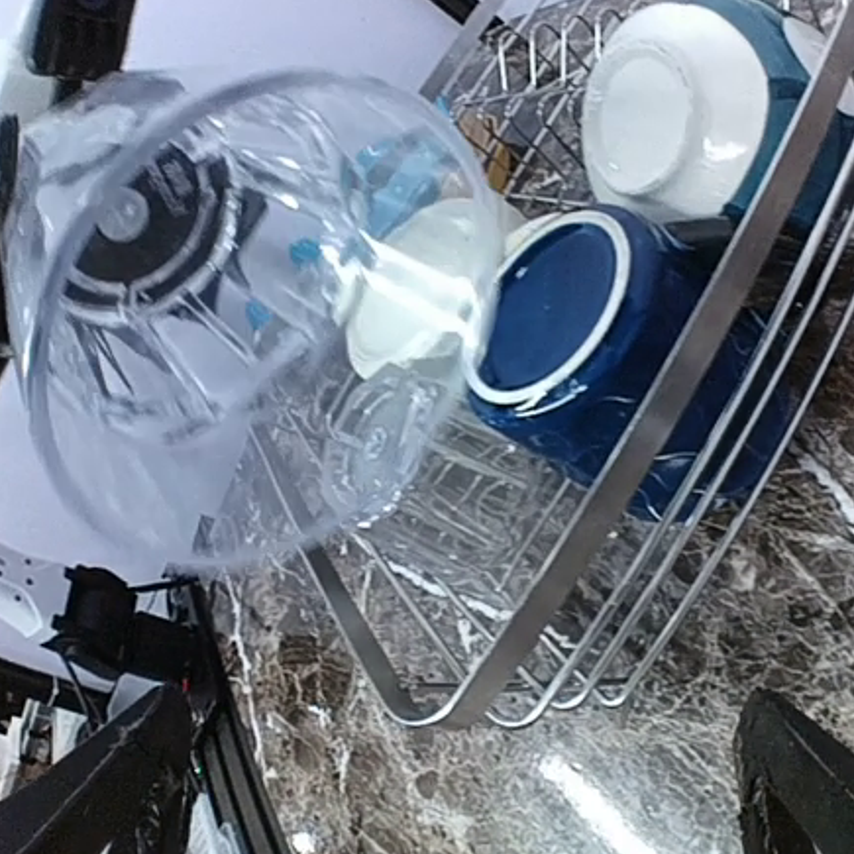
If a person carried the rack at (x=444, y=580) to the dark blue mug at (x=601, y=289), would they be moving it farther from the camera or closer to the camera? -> closer
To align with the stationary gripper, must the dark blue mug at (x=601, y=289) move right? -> no
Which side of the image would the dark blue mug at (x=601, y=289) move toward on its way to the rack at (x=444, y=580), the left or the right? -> left
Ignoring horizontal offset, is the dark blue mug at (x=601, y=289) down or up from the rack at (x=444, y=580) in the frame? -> up
